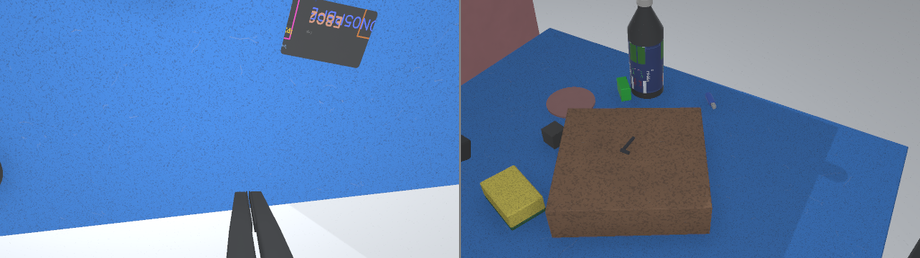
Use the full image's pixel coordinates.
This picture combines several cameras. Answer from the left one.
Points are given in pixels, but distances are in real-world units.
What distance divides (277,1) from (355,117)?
0.153 m

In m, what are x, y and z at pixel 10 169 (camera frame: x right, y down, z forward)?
(-0.263, 0.049, 0.251)

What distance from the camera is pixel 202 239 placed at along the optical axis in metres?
1.451

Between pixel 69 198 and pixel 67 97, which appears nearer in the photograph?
pixel 67 97

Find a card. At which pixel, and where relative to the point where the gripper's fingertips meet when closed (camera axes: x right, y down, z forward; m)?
(328, 31), offset (0.088, -0.135, 0.090)

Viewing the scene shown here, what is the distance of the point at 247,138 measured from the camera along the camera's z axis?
24.5cm

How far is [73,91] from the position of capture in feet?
0.732

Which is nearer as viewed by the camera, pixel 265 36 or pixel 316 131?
pixel 265 36

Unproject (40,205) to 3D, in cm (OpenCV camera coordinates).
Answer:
(-24.4, 9.9, 26.9)

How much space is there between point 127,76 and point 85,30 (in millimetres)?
55

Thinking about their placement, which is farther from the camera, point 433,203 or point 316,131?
point 433,203

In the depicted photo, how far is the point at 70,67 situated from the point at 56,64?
0.044 feet

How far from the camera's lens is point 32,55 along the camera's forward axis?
21.0cm

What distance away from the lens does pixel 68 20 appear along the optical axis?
0.201 m

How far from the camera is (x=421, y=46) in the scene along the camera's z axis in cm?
21.7

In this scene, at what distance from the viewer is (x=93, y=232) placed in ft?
4.611

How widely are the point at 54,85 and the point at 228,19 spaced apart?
194 mm

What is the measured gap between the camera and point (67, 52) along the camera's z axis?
8.27 inches
